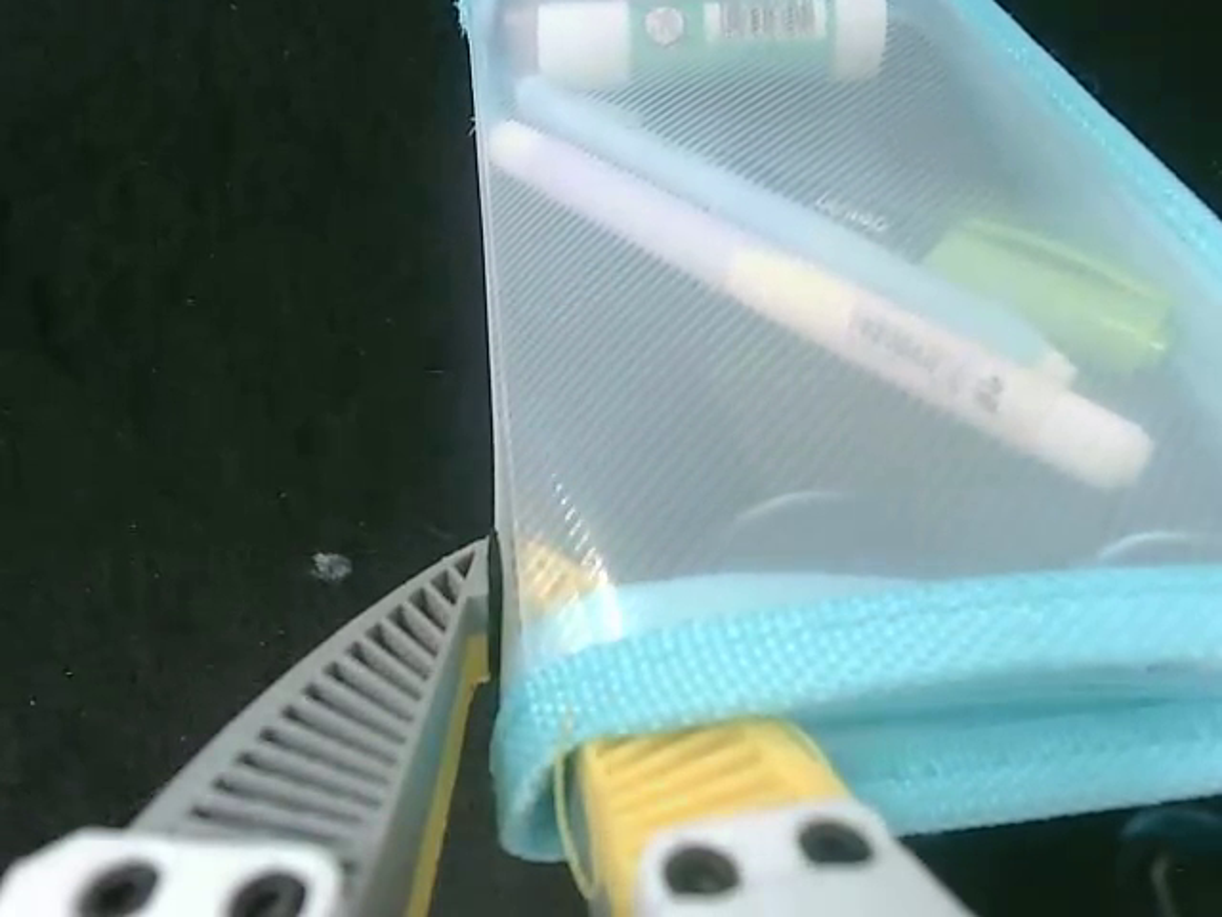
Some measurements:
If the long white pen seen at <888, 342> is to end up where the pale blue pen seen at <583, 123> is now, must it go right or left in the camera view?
left
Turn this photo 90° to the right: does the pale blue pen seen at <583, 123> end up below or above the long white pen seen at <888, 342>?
above
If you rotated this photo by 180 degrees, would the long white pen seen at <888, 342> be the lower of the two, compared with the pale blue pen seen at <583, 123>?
no
